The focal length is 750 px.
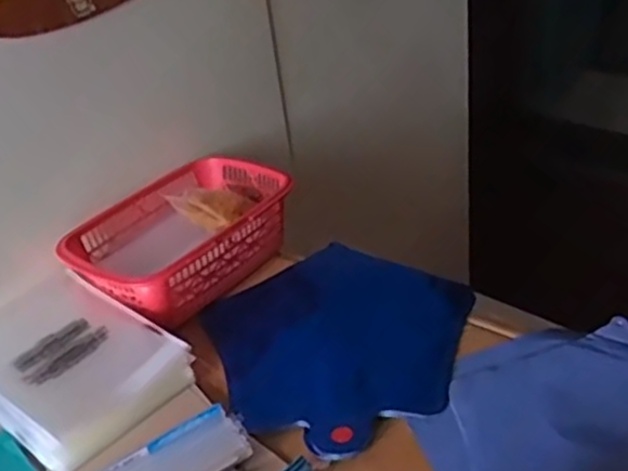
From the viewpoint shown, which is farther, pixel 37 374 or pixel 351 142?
pixel 351 142

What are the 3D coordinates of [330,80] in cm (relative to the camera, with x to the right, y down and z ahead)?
(3.0, -27.5, 132.6)

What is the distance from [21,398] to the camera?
59.7 centimetres

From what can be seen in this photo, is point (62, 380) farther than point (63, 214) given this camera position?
No

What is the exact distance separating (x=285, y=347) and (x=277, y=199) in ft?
0.544

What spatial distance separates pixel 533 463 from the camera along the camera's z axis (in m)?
0.538

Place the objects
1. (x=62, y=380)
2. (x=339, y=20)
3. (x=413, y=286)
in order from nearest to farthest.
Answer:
(x=62, y=380), (x=413, y=286), (x=339, y=20)

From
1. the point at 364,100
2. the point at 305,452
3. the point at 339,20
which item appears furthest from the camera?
the point at 364,100

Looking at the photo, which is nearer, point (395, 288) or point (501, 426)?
point (501, 426)

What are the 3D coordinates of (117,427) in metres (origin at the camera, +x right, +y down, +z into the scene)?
(-0.154, 0.150, 0.594)

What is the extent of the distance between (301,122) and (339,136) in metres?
0.080

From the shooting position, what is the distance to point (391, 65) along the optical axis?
4.308 ft

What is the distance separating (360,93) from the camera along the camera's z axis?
4.419ft

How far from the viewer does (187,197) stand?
0.757 metres

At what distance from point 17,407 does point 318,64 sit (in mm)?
872

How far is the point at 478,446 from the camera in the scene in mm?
549

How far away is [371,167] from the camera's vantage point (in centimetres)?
145.2

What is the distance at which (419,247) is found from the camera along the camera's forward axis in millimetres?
1578

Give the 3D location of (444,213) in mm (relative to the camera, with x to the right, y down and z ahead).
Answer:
(272, -45, 1552)

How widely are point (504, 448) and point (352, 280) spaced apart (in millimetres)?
235

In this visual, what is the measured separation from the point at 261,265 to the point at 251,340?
0.119m

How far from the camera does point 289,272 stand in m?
0.756

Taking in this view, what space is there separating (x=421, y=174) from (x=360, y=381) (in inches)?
36.18
